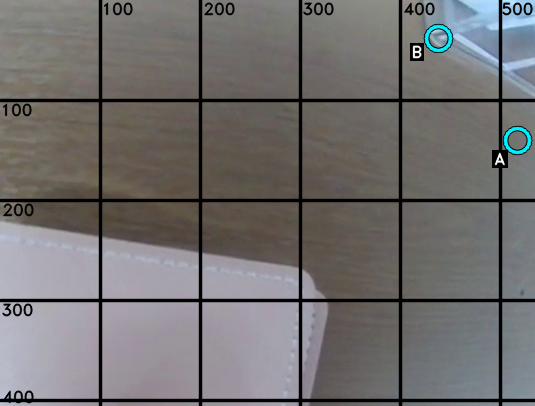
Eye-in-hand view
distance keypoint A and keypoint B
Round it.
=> The straight-line distance between keypoint A and keypoint B is 5 cm.
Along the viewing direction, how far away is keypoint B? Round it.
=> The range from the camera to keypoint B is 14 cm.
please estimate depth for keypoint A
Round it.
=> Looking through the camera, keypoint A is about 15 cm away.
